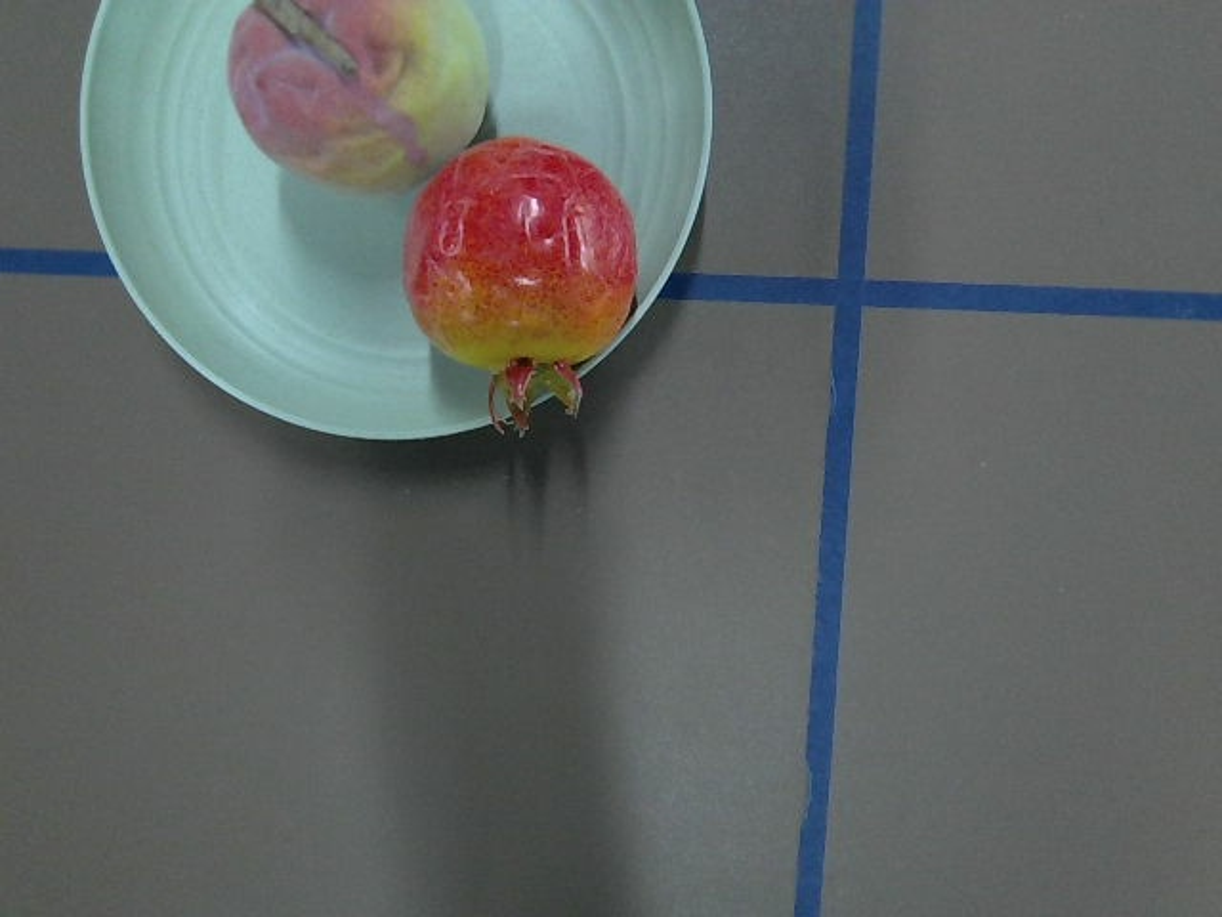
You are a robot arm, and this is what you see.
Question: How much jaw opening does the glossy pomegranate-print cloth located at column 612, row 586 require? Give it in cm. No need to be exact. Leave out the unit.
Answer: Can't see any glossy pomegranate-print cloth

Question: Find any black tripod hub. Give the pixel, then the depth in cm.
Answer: Not found

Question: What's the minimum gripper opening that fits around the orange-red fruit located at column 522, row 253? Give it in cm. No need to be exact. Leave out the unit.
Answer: 8

